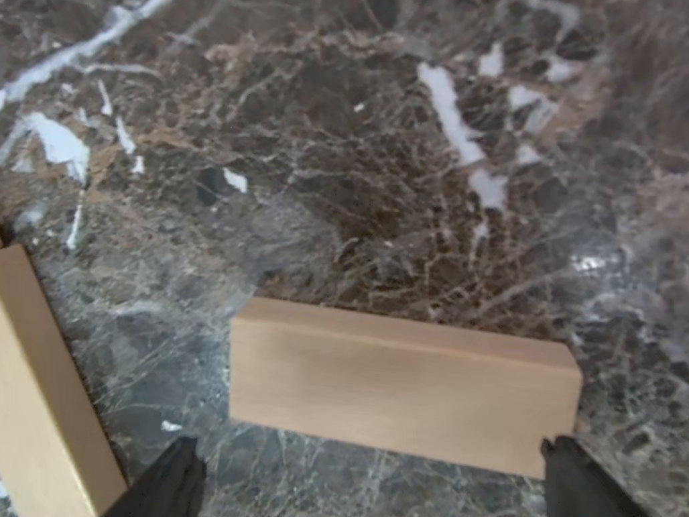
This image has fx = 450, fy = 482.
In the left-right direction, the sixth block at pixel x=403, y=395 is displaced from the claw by 8 mm right.
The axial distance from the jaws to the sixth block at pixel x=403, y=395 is 21 mm.
